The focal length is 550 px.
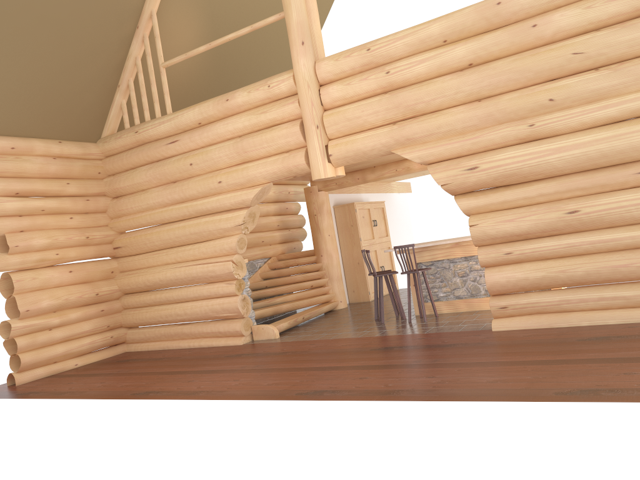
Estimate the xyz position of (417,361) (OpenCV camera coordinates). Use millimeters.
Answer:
(1169, 1453, 6625)

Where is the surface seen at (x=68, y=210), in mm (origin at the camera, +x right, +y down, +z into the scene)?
(-4860, -574, 10708)

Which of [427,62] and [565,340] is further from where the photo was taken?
[427,62]

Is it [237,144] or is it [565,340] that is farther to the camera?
[237,144]

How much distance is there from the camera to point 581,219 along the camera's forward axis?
23.1ft

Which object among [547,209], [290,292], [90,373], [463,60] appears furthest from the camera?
[290,292]

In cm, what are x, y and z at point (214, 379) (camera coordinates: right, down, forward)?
(-143, 188, 750)

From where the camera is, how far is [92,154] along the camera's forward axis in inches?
448

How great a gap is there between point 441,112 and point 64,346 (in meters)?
7.92

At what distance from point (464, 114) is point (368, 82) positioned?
5.28 feet

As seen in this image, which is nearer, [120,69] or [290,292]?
[120,69]

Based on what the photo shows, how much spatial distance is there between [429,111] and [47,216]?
7.25 meters

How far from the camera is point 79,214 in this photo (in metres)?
11.0

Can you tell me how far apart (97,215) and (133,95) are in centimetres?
253

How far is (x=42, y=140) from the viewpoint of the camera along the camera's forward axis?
10.5m

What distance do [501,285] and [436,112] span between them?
2.64m

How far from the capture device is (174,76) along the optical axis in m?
12.3

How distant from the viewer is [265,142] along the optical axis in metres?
9.41

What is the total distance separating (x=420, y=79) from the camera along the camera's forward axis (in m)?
8.14

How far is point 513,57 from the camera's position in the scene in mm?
7383

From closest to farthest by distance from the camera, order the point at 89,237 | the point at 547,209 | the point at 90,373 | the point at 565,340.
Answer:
1. the point at 565,340
2. the point at 547,209
3. the point at 90,373
4. the point at 89,237

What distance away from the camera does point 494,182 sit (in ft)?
24.9

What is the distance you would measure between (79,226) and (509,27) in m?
8.54
